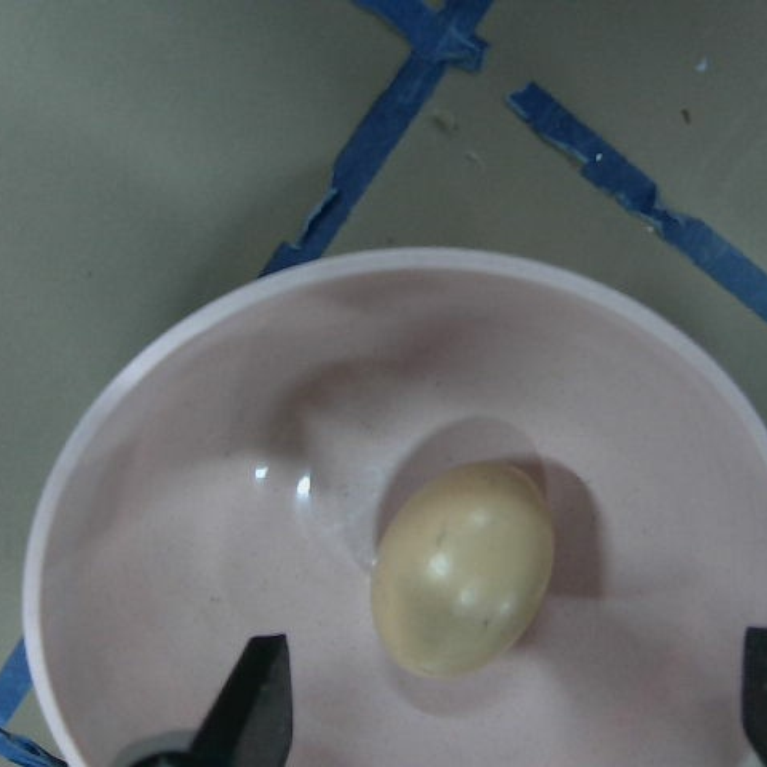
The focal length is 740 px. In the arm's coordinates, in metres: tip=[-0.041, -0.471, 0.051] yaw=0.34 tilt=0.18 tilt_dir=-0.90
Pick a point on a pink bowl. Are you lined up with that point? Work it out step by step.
Pink bowl: pixel (222, 491)
Going straight down, the gripper lands at: (501, 611)
Offset right in the picture: about -0.068 m
Offset up in the picture: about 0.024 m
Picture right, in the arm's axes = (cos(yaw), sin(yaw)) = (cos(0.34), sin(0.34)) = (0.943, 0.333)
Picture up, in the arm's axes = (-sin(yaw), cos(yaw)) = (-0.333, 0.943)
Move = offset right * picture right + offset up * picture up = -0.068 * (0.943, 0.333) + 0.024 * (-0.333, 0.943) = (-0.072, 0.000) m
Goal = tip + move = (-0.041, -0.471) + (-0.072, 0.000) = (-0.113, -0.471) m
Length of the move = sqrt((-0.072)^2 + 0.000^2) = 0.072 m
Lined up (within 0.02 m)? 0.072 >= 0.02, so no
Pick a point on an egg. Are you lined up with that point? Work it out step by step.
Egg: pixel (460, 574)
Going straight down, the gripper lands at: (501, 611)
Offset right in the picture: about -0.010 m
Offset up in the picture: about 0.009 m
Picture right, in the arm's axes = (cos(yaw), sin(yaw)) = (cos(0.34), sin(0.34)) = (0.943, 0.333)
Picture up, in the arm's axes = (-sin(yaw), cos(yaw)) = (-0.333, 0.943)
Move = offset right * picture right + offset up * picture up = -0.010 * (0.943, 0.333) + 0.009 * (-0.333, 0.943) = (-0.012, 0.005) m
Goal = tip + move = (-0.041, -0.471) + (-0.012, 0.005) = (-0.053, -0.466) m
Length of the move = sqrt((-0.012)^2 + 0.005^2) = 0.013 m
Lined up (within 0.02 m)? 0.013 < 0.02, so yes
